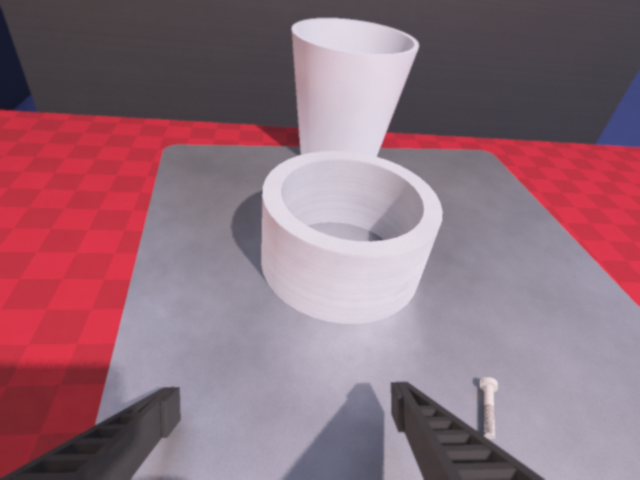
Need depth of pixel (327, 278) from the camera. It's about 19.5 cm away.
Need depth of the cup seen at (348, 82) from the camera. It's about 27.0 cm away.
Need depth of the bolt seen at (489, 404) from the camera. It's about 18.1 cm away.
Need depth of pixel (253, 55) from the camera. It's about 51.0 cm away.
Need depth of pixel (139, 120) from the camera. It's about 36.6 cm away.
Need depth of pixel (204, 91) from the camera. It's about 53.3 cm away.
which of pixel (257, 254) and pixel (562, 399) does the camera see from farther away The more distant is pixel (257, 254).
